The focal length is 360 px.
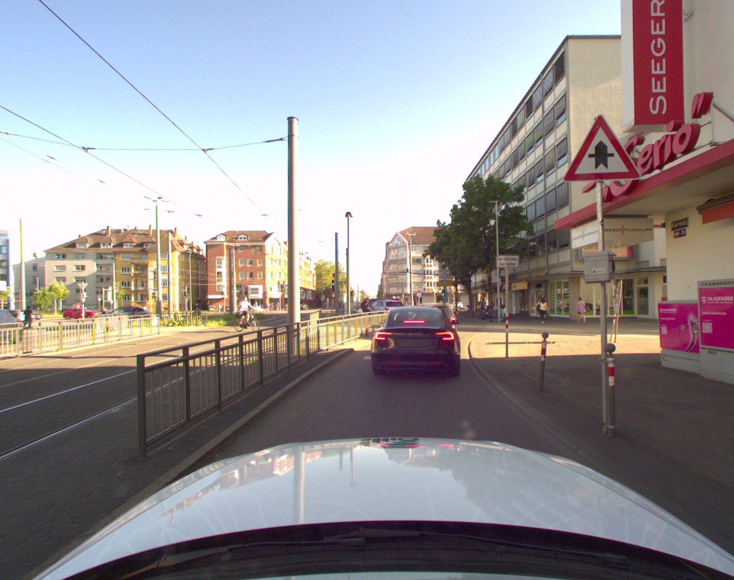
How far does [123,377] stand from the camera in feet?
24.3

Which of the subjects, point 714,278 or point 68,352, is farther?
point 68,352

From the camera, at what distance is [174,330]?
2016 centimetres

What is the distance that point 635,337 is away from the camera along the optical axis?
1409cm

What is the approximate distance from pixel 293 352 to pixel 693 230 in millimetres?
8604

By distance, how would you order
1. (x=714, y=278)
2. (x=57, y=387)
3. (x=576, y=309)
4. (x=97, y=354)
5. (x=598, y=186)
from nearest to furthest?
(x=598, y=186), (x=714, y=278), (x=57, y=387), (x=97, y=354), (x=576, y=309)

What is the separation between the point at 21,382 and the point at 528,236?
33.5 metres

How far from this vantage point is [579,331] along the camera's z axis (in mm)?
16752

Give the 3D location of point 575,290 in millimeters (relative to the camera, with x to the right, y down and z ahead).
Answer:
(14606, 31, 24468)

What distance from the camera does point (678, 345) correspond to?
6.91 meters

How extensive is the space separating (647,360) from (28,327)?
16149 millimetres

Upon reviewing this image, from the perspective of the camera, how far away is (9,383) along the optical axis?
720 cm

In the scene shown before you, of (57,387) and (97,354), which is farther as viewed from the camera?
(97,354)

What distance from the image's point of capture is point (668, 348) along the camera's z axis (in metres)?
7.19

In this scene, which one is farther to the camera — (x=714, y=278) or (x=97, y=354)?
(x=97, y=354)

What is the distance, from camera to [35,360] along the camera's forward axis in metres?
10.0

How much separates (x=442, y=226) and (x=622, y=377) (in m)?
38.9

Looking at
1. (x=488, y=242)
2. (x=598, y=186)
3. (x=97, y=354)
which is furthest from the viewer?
(x=488, y=242)

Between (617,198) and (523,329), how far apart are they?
40.5ft

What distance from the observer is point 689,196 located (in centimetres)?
651

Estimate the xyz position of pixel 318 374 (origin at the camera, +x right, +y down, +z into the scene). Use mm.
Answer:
(-986, 1760, 7593)

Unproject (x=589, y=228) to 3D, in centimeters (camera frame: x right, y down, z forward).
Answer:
(524, -141, 826)

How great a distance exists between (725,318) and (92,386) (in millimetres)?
10966
